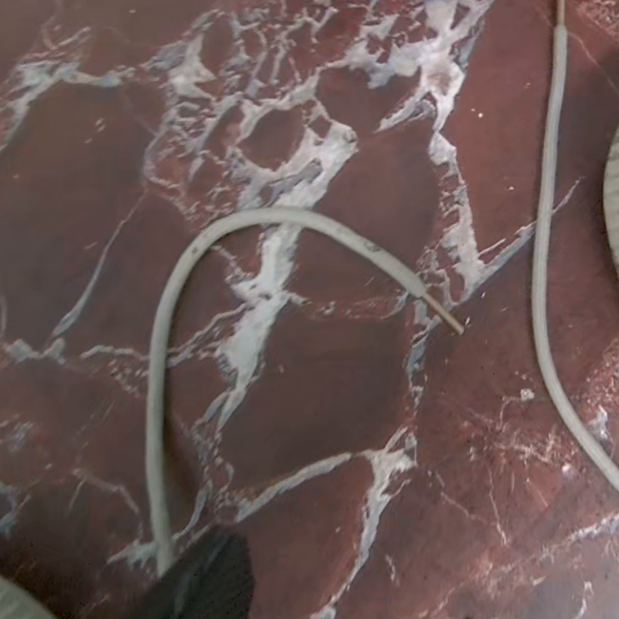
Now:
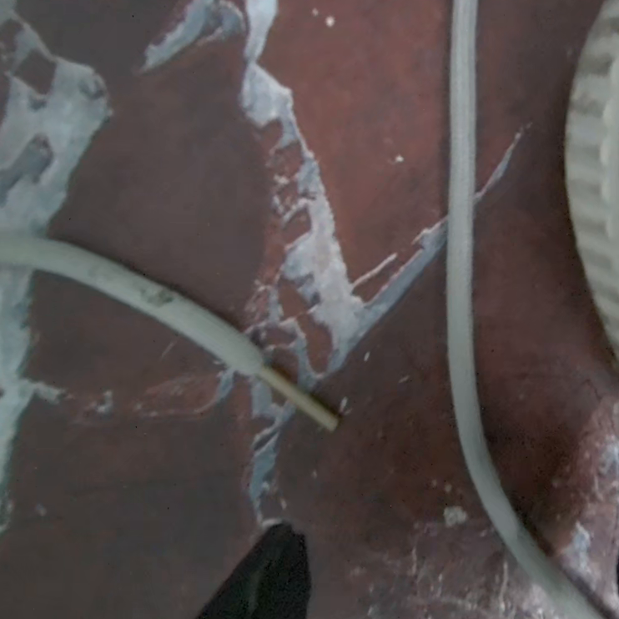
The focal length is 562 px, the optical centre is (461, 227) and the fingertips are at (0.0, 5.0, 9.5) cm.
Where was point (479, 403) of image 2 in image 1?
[547, 326]
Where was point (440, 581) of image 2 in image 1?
[515, 434]
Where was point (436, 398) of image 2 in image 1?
[523, 322]
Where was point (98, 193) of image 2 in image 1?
[343, 192]
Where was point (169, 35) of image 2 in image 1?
[394, 114]
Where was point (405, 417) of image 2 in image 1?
[502, 332]
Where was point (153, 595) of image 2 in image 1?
[339, 428]
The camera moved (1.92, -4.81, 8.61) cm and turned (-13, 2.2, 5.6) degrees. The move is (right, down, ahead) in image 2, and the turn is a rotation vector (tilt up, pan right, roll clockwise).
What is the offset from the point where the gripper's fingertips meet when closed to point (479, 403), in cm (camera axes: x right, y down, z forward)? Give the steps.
Match in image 1: (547, 326)
Lens distortion: small
Without the rotation = (547, 326) rotated by (13, -2.2, -5.6) degrees = (527, 190)
Parallax in y = 190 - 403 = -213 px
Pixels from centre = 190 - 227 = -37 px
Depth = (focal length × move down - pixels from centre × move ahead) / parallax = (562 × (-4.81) - (-37) × 8.61) / (-213) = (-2703.22 - (-318.57)) / (-213) = -2384.65 / (-213) = 11.2 cm
Right of the camera ≈ 0.3 cm
Down from the camera ≈ 3.3 cm
Offset = (right, down, depth) - fingertips = (0.3, 3.3, 11.2) - (0.0, 5.0, 9.5) = (0.3, -1.7, 1.7) cm
Would closing now pinch that exact spot? no
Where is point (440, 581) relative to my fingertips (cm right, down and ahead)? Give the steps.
Match in image 1: (515, 434)
Lens distortion: small
Without the rotation = (515, 434) rotated by (13, -2.2, -5.6) degrees = (504, 293)
Parallax in y = 293 - 581 = -288 px
Pixels from centre = 293 - 227 = 66 px
Depth = (focal length × move down - pixels from centre × move ahead) / parallax = (562 × (-4.81) - 66 × 8.61) / (-288) = (-2703.22 - 568.26) / (-288) = -3271.48 / (-288) = 11.4 cm
Right of the camera ≈ -0.4 cm
Down from the camera ≈ 6.7 cm
Offset = (right, down, depth) - fingertips = (-0.4, 6.7, 11.4) - (0.0, 5.0, 9.5) = (-0.4, 1.7, 1.9) cm
Would closing now pinch that exact spot? no
